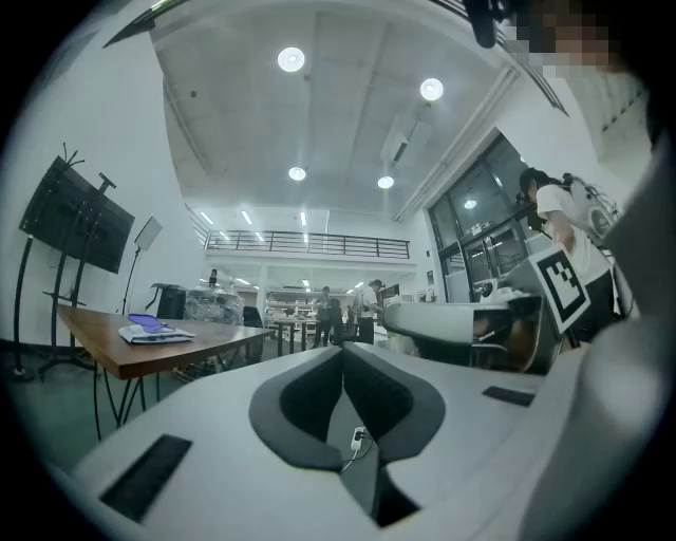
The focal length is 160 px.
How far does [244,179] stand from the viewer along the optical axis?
15.310 ft

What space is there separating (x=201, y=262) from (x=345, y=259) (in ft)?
12.378

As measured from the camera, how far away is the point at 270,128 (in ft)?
10.898

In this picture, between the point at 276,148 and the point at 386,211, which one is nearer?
the point at 276,148

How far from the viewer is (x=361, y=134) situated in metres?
3.639

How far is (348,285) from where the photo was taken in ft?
21.026

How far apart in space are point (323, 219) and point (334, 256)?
2.670 metres

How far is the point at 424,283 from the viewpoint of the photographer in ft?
16.113

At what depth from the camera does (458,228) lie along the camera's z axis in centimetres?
378.6

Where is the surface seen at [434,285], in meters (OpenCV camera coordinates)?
(2.867, 0.559, 4.418)

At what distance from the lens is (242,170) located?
4.370m

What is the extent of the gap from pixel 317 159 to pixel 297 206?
6.908 ft

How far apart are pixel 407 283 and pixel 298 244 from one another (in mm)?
4260

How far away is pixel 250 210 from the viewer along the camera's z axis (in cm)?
599.6

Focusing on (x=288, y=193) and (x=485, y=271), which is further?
(x=288, y=193)

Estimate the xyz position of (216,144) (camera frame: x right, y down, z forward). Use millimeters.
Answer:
(-3723, -3708, 3340)

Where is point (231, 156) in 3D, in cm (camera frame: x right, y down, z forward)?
(-340.6, -348.9, 385.9)

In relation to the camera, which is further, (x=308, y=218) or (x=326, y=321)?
(x=308, y=218)

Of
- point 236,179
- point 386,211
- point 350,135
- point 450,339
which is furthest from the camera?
point 386,211

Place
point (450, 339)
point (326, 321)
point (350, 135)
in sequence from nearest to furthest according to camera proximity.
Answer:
point (450, 339) → point (326, 321) → point (350, 135)

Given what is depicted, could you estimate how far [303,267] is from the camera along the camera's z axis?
4.783m

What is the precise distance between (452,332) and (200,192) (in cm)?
786.6

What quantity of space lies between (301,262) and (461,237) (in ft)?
15.225
